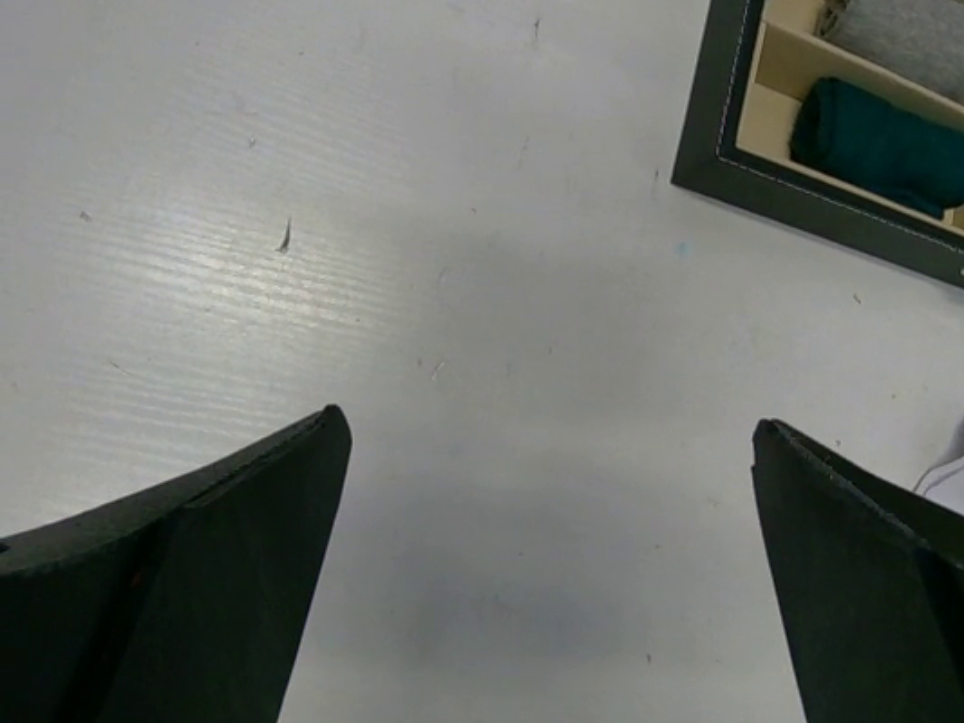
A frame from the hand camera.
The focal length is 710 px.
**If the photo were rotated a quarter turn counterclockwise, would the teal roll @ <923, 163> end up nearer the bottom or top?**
Top

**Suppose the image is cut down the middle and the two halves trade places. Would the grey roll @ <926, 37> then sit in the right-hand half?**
No

